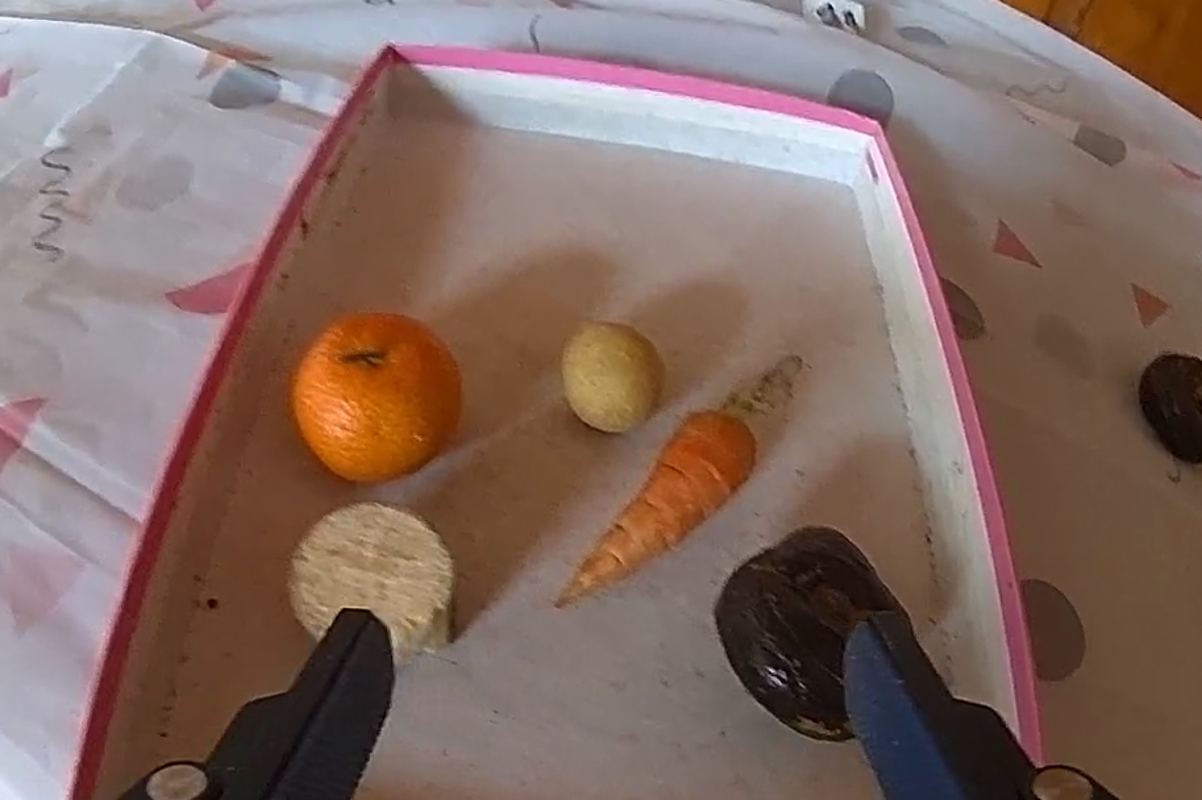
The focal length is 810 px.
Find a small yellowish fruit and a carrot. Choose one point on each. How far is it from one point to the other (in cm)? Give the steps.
Small yellowish fruit: at (611, 365), depth ≈ 19.6 cm
Carrot: at (706, 461), depth ≈ 18.8 cm
Offset across the image ≈ 3.2 cm
Depth offset = 19.6 - 18.8 = 0.8 cm
Straight-line distance = sqrt(offset across the image^2 + depth offset^2) = sqrt(3.2^2 + 0.8^2) = 3.3 cm
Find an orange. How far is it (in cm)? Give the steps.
Pixel: (377, 383)
Edge pixels: (291, 398), (460, 398)
Apparent size = 460 - 291 = 169 px
Physical size ≈ 3.8 cm
Depth = focal length * physical size / apparent size = 810 * 3.8 / 169 = 18.2 cm
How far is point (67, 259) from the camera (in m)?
0.221
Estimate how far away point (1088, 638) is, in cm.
19.8
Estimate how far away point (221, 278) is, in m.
0.226
